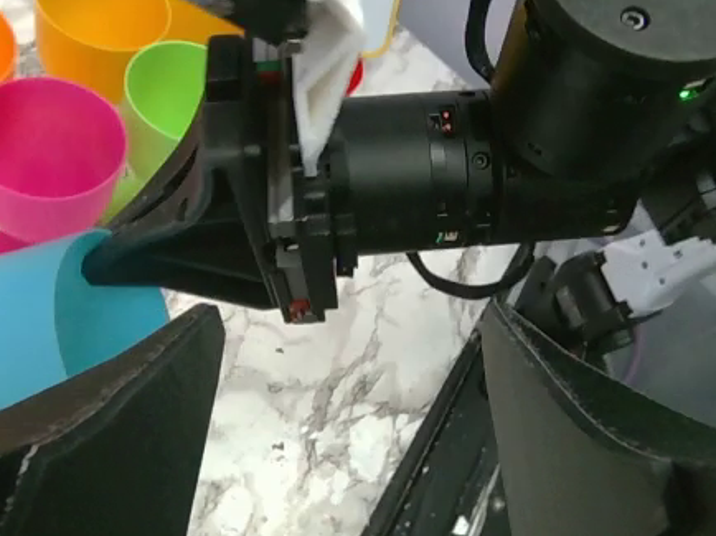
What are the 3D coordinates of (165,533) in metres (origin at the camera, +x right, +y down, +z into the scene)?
(-0.033, 0.045, 0.113)

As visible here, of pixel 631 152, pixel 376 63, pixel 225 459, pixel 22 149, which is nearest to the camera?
pixel 631 152

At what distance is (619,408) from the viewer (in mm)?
85

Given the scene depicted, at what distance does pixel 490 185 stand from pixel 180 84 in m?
0.318

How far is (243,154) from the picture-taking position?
17.9cm

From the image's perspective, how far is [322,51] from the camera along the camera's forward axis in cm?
15.7

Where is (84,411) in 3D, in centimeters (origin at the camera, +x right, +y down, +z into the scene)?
(-3.6, 1.9, 8.7)

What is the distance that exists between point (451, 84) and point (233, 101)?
664 millimetres

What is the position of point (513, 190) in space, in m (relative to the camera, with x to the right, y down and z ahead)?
(0.051, -0.025, 0.208)

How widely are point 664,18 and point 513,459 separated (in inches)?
3.89

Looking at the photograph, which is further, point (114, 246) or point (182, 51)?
point (182, 51)

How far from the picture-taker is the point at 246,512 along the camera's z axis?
48.7 cm

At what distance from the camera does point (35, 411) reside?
0.290 ft

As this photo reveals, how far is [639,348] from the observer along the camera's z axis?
74.2cm

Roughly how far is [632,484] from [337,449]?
493 millimetres

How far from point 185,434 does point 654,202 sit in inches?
7.39

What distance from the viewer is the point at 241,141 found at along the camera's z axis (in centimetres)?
18.0

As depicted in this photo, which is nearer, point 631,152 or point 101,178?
point 631,152

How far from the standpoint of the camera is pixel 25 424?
8.3 cm

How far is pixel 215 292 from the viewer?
0.261 metres

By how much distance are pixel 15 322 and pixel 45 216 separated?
17.3cm

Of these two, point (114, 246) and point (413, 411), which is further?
point (413, 411)

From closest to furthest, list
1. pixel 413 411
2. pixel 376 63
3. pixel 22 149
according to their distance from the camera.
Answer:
pixel 22 149
pixel 413 411
pixel 376 63
